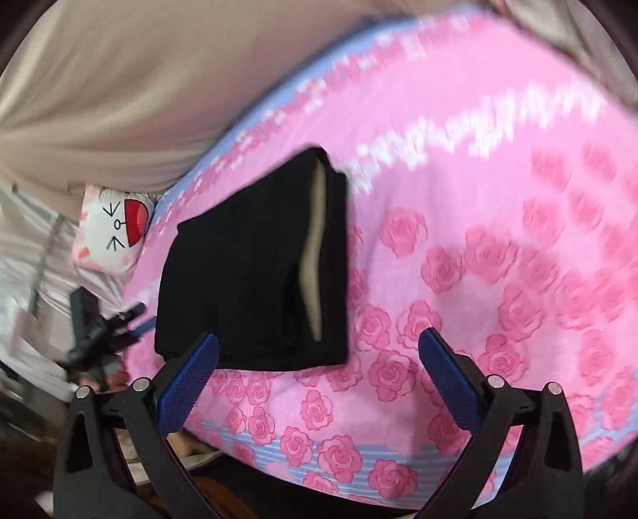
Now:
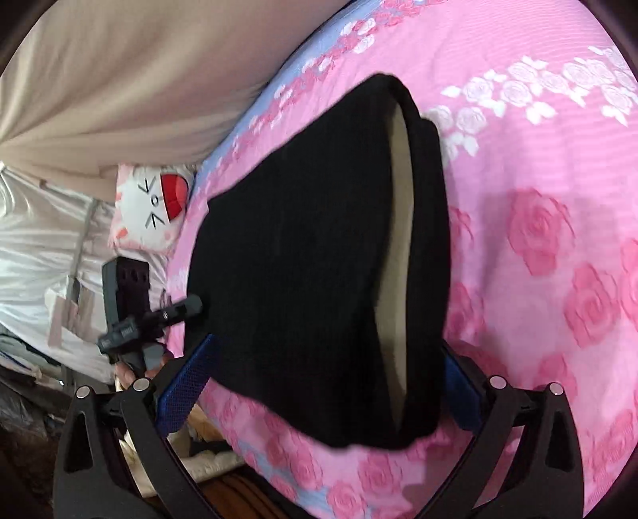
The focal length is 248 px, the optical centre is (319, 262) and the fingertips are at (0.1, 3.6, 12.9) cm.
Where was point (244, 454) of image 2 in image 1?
[208, 435]
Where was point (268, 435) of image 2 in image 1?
[228, 406]
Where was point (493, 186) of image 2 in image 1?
[377, 209]
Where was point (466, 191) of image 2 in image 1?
[361, 214]
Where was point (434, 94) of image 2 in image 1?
[351, 149]
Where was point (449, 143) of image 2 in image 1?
[354, 186]
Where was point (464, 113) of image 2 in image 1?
[367, 165]
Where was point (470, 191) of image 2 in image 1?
[363, 213]
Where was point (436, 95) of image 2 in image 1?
[351, 150]
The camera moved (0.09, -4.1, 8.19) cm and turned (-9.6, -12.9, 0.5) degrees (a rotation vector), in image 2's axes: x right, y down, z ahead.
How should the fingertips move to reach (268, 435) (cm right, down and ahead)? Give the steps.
Same point in image 1: (228, 406)
Lens distortion: large, but it has little effect on this depth
Corrected for the turn = (228, 406) rotated by (9.6, 12.9, -0.5) degrees = (293, 350)
Parallax in y = 350 − 435 = -85 px
Pixels from centre = 350 − 262 = 88 px
Depth = (focal length × move down − pixels from centre × move ahead) / parallax = (248 × (-4.1) − 88 × 8.19) / (-85) = (-1016.8 − 720.72) / (-85) = -1737.52 / (-85) = 20.4 cm
Right of the camera ≈ -5.2 cm
Down from the camera ≈ 17.6 cm
Offset = (right, down, depth) − fingertips = (-5.2, 17.6, 20.4) − (0.1, 3.6, 12.9) = (-5.3, 14.0, 7.5) cm
Between the fingers? no
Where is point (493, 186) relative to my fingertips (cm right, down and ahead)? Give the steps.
Same point in image 1: (377, 209)
Lens distortion: too large to triangulate
Depth by eye ≈ 11.0 cm
Right of the camera ≈ 9.9 cm
Down from the camera ≈ -4.3 cm
Offset = (right, down, depth) − fingertips = (9.9, -4.3, 11.0) − (0.1, 3.6, 12.9) = (9.8, -7.9, -1.9) cm
Between the fingers? no
